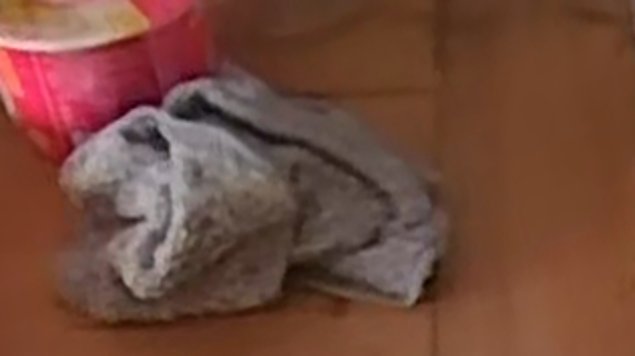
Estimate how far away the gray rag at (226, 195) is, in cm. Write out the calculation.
Edge pixels: (61, 251), (444, 227)
Real span ≈ 13.3 cm
Span in the image = sqrt((444 - 61)^2 + (251 - 227)^2) = 384 px
Focal length ≈ 1600 px
Distance = focal length * real span / span in the image = 1600 * 13.3 / 384 = 55.4 cm
